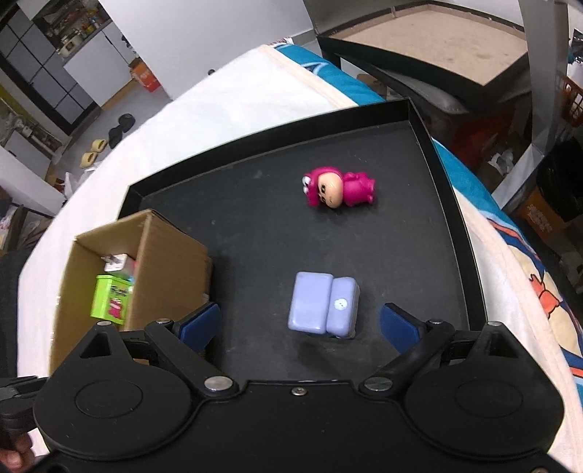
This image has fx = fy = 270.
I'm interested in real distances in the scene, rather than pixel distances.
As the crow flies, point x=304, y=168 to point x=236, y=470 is 11 inches.
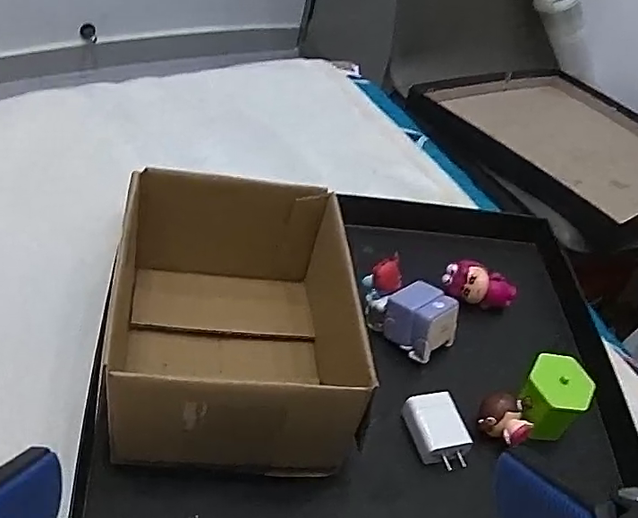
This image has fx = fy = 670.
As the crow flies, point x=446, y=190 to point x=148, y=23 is 49 inches.
